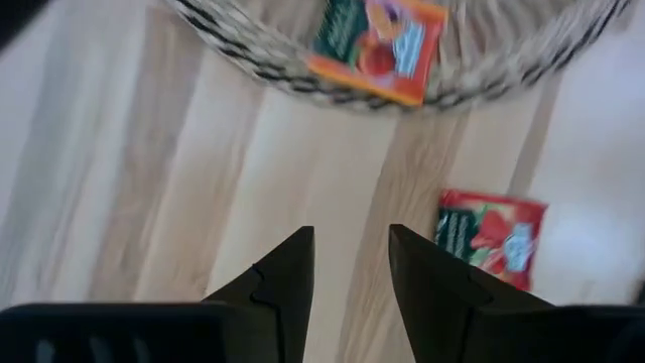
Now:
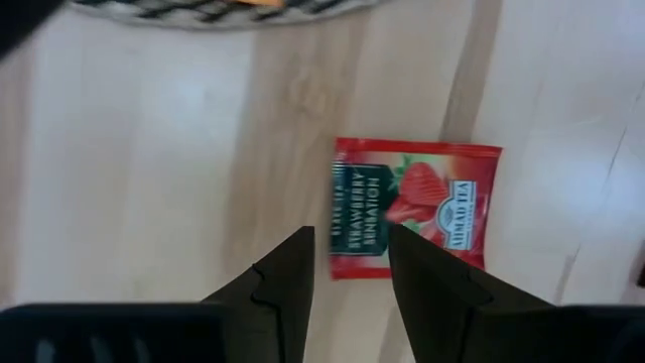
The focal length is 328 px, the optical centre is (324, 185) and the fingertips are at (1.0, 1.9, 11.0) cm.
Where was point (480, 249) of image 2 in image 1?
[527, 270]
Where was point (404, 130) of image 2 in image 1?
[485, 188]
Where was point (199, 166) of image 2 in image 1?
[351, 199]
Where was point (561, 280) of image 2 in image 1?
[582, 296]
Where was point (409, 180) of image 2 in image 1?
[486, 221]
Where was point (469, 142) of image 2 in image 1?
[526, 199]
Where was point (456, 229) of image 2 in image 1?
[515, 256]
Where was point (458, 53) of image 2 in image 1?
[522, 143]
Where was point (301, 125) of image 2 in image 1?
[420, 178]
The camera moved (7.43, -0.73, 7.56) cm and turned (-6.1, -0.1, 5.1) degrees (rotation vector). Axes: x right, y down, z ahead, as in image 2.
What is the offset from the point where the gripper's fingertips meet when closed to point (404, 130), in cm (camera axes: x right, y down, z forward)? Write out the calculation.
Match in image 1: (485, 188)
Lens distortion: small
With the camera's turn undone = (485, 188) rotated by (6.1, 0.1, -5.1) degrees = (485, 139)
Shift in x = 485 - 404 = 81 px
Pixels from centre = 485 - 324 = 161 px
Depth = (focal length · move right - pixels from centre · move ahead) / shift = (328 · 7.43 - 161 · 7.56) / 81 = (2437.04 - 1217.16) / 81 = 1219.88 / 81 = 15.1 cm
Right of the camera = (x - centre x) · depth / focal length = (404 - 324) · 15.1 / 328 = 3.7 cm
Down from the camera = (y - centre y) · depth / focal length = (130 - 185) · 15.1 / 328 = -2.5 cm
Offset = (right, down, depth) - fingertips = (3.7, -2.5, 15.1) - (1.0, 1.9, 11.0) = (2.7, -4.4, 4.1) cm
Would closing now pinch that exact spot? no
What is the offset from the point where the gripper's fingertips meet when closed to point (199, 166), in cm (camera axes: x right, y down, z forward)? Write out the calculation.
Match in image 1: (351, 199)
Lens distortion: small
With the camera's turn undone = (351, 199) rotated by (6.1, 0.1, -5.1) degrees = (351, 162)
Shift in x = 351 - 199 = 152 px
Pixels from centre = 351 - 324 = 27 px
Depth = (focal length · move right - pixels from centre · move ahead) / shift = (328 · 7.43 - 27 · 7.56) / 152 = (2437.04 - 204.12) / 152 = 2232.92 / 152 = 14.7 cm
Right of the camera = (x - centre x) · depth / focal length = (199 - 324) · 14.7 / 328 = -5.6 cm
Down from the camera = (y - centre y) · depth / focal length = (166 - 185) · 14.7 / 328 = -0.9 cm
Offset = (right, down, depth) - fingertips = (-5.6, -0.9, 14.7) - (1.0, 1.9, 11.0) = (-6.6, -2.8, 3.7) cm
Would closing now pinch that exact spot? no
